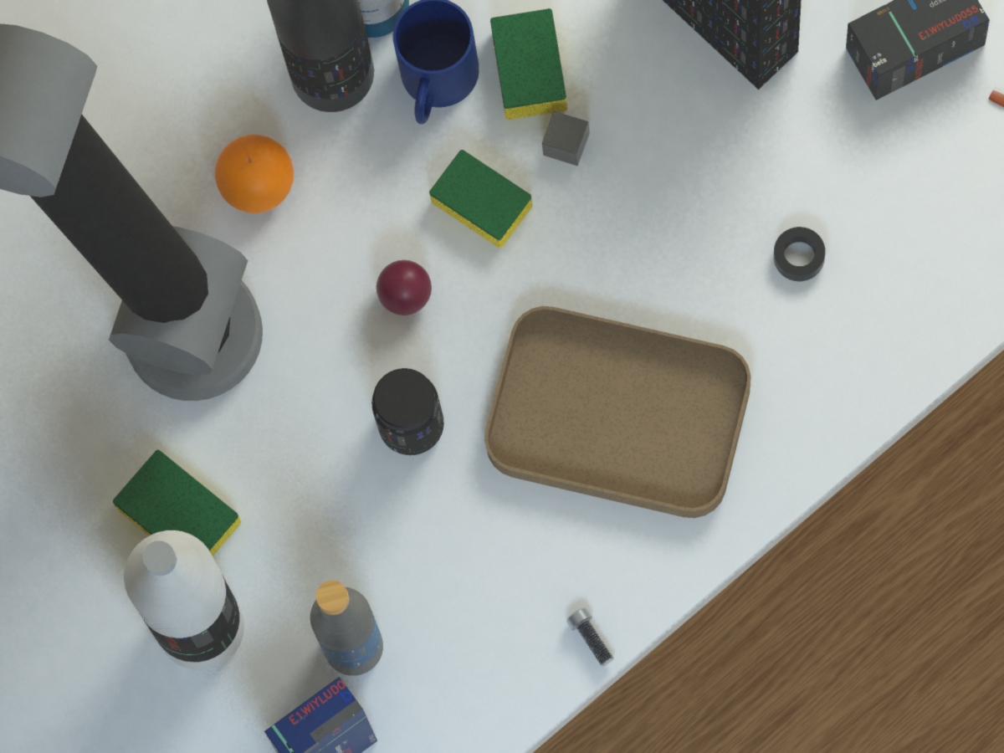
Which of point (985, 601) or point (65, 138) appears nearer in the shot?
point (65, 138)

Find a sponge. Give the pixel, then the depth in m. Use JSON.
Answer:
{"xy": [175, 504], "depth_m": 3.940}

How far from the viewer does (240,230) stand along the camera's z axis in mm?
4050

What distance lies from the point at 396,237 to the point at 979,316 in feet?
1.98

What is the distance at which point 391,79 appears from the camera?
4086 mm

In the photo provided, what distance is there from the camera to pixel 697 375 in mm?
3978

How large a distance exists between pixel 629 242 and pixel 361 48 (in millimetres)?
340

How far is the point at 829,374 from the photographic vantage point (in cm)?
397.4

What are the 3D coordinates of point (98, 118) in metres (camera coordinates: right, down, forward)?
(-0.422, -0.270, 4.092)

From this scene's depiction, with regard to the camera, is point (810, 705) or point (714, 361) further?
point (810, 705)

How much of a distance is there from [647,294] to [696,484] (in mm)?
207

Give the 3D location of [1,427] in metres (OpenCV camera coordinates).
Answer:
(-0.512, 0.052, 4.005)

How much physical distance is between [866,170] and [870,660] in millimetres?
883

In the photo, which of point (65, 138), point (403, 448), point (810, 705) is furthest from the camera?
point (810, 705)

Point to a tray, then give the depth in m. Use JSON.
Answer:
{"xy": [617, 412], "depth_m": 3.972}

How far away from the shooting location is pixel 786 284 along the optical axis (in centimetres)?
400.3

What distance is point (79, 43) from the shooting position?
411.6 cm

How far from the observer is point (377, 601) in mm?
3934

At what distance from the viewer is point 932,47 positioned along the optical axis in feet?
13.08
